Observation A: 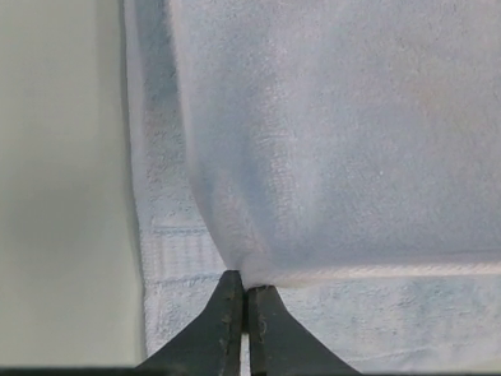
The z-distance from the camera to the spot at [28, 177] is 20 centimetres.
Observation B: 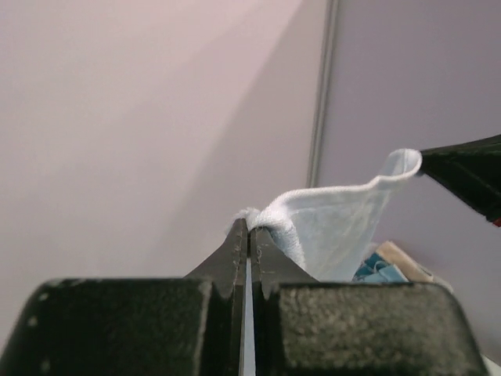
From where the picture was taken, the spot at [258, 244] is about 11 centimetres away.
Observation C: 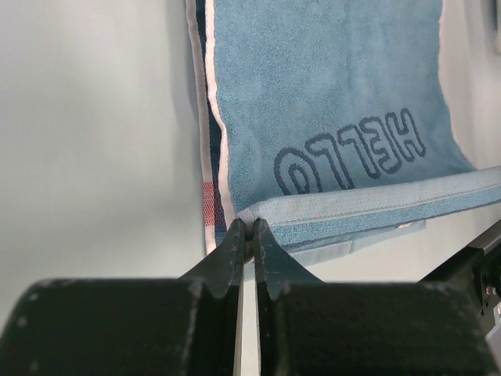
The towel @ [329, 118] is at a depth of 23 centimetres.
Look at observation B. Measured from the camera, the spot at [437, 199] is 80 centimetres away.
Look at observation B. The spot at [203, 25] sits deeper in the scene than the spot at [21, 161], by 12 centimetres.
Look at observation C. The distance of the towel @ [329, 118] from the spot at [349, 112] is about 2 centimetres.
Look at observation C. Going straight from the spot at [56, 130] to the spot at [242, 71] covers 11 centimetres.
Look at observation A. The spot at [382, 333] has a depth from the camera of 24 centimetres.
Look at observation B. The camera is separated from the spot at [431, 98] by 75 centimetres.
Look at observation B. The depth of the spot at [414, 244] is 89 centimetres.
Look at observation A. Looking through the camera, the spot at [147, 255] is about 21 centimetres away.
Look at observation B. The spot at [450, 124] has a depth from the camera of 73 centimetres.
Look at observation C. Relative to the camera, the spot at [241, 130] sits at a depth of 19 centimetres.
